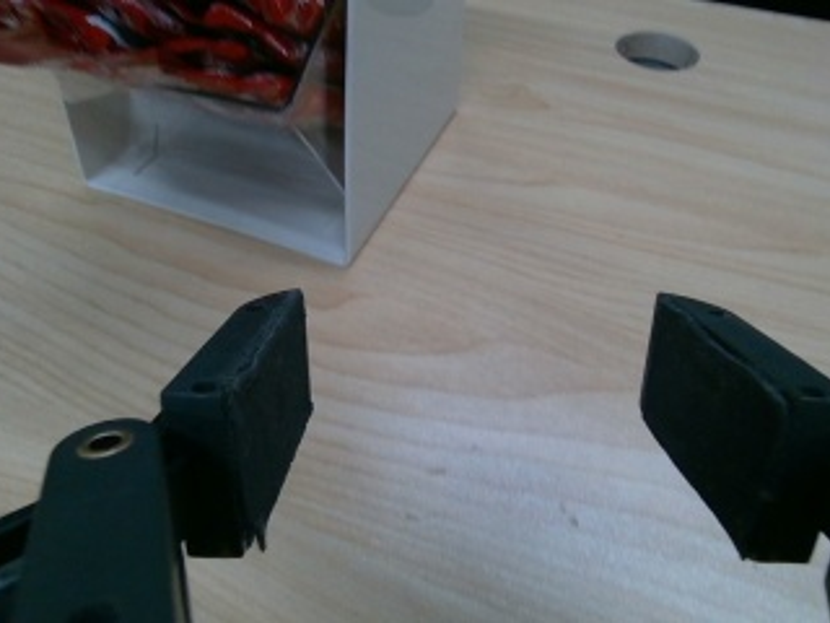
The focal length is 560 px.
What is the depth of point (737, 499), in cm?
7.8
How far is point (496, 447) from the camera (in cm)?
18.0
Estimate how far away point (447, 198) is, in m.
0.255
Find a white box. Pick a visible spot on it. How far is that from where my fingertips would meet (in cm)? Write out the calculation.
Where the fingertips would meet: pixel (473, 354), depth ≈ 11.2 cm
White box: pixel (291, 183), depth ≈ 25.7 cm
Forward = object depth - fingertip depth = 25.7 - 11.2 = 14.5 cm
Right of the fingertips ≈ -7.1 cm
Down from the fingertips ≈ -6.8 cm
Total distance = √(forward² + right² + down²) = √(14.5² + (-7.1)² + (-6.8)²) = 17.5 cm
